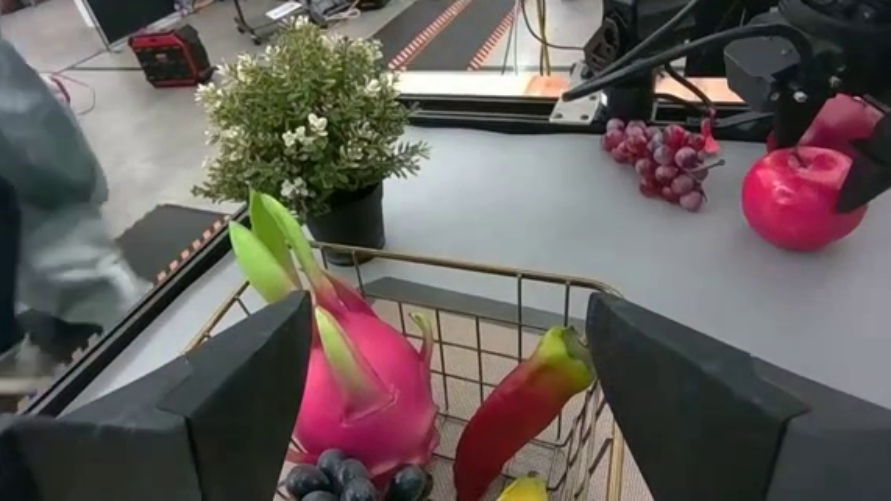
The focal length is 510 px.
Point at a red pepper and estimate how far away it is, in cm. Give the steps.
Pixel: (518, 409)
Endpoints: (487, 396), (532, 439)
Apparent size = √((532 − 487)² + (439 − 396)²) = 62 px
Real size ≈ 3.3 cm
Depth = focal length × real size ÷ apparent size = 510 × 3.3 ÷ 62 = 27.1 cm
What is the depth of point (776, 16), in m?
0.337
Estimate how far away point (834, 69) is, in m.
0.307
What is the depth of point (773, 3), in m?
0.768
